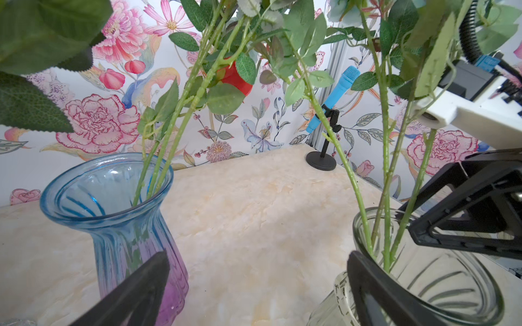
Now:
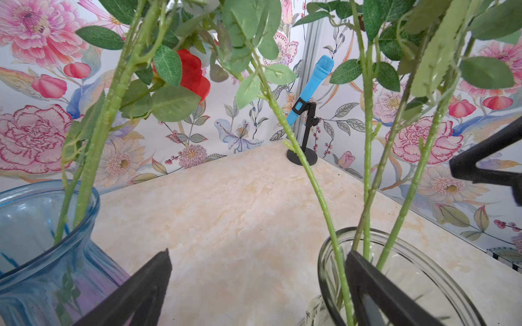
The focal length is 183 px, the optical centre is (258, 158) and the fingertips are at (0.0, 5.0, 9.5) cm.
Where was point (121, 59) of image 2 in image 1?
[198, 59]
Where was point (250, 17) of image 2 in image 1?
[298, 32]
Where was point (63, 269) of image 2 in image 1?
[132, 228]
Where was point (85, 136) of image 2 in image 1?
[161, 119]
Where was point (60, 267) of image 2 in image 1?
[131, 226]
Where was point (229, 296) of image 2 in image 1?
[254, 278]
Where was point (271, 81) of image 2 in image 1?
[314, 84]
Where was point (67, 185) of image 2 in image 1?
[145, 157]
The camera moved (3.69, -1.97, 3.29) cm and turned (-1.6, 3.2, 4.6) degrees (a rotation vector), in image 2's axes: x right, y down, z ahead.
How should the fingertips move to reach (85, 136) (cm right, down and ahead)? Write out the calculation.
Match in image 1: (161, 119)
Lens distortion: small
Corrected for the turn = (161, 119) rotated by (1.6, -3.2, -4.6) degrees = (144, 121)
Disparity in x = 144 - 85 = 59 px
Pixels from centre = 144 - 258 = -114 px
Depth = (focal length * move right - pixels from centre * move ahead) / disparity = (183 * 3.69 - (-114) * 3.29) / 59 = (675.27 - (-375.06)) / 59 = 1050.33 / 59 = 17.8 cm
Right of the camera = (x - centre x) * depth / focal length = (85 - 258) * 17.8 / 183 = -16.8 cm
Down from the camera = (y - centre y) * depth / focal length = (136 - 158) * 17.8 / 183 = -2.1 cm
Offset = (right, down, depth) - fingertips = (-16.8, -2.1, 17.8) - (0.0, 5.0, 9.5) = (-16.8, -7.1, 8.3) cm
Would the fingertips close on that exact spot? no
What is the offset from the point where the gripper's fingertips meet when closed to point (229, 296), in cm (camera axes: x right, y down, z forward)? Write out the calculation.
Match in image 1: (254, 278)
Lens distortion: small
Corrected for the turn = (254, 278) rotated by (1.6, -3.2, -4.6) degrees = (253, 271)
Disparity in y = 271 - 296 = -25 px
Pixels from centre = 271 - 158 = 113 px
Depth = (focal length * move down - pixels from centre * move ahead) / disparity = (183 * (-1.97) - 113 * 3.29) / (-25) = (-360.51 - 371.77) / (-25) = -732.28 / (-25) = 29.3 cm
Right of the camera: about -4.6 cm
Down from the camera: about 20.7 cm
Offset = (right, down, depth) - fingertips = (-4.6, 20.7, 29.3) - (0.0, 5.0, 9.5) = (-4.6, 15.7, 19.8) cm
Would the fingertips close on that exact spot? no
